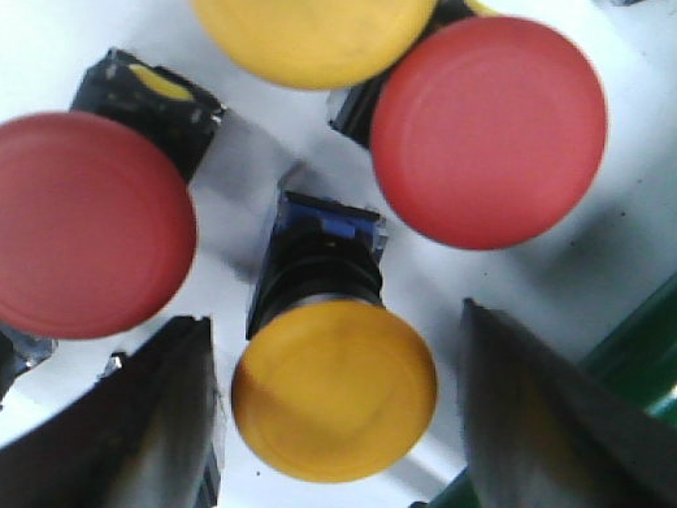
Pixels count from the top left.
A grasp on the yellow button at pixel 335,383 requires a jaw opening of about 37 mm.
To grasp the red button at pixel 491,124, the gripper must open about 37 mm.
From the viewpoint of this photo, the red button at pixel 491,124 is 99 mm away.
